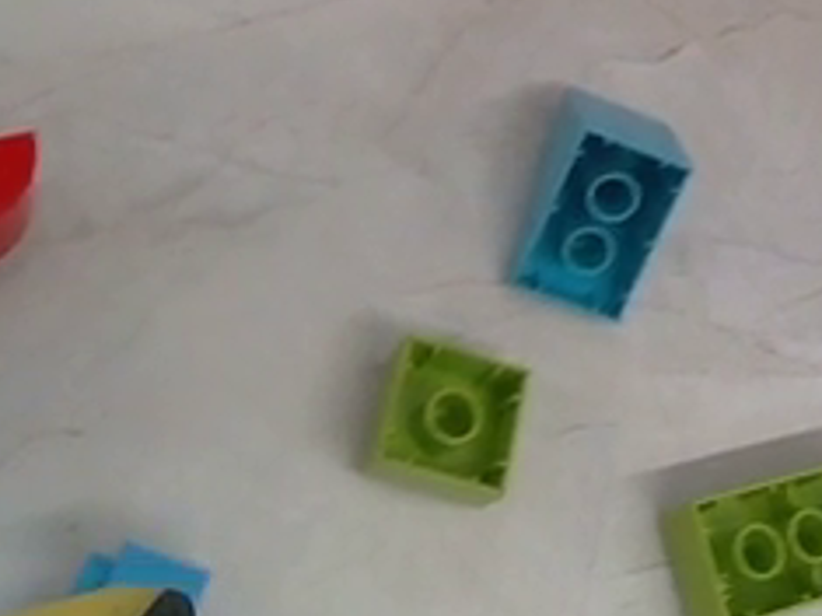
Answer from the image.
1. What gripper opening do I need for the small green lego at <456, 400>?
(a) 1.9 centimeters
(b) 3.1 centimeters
(b)
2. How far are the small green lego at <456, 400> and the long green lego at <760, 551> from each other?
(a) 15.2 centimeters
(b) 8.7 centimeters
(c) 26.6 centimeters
(b)
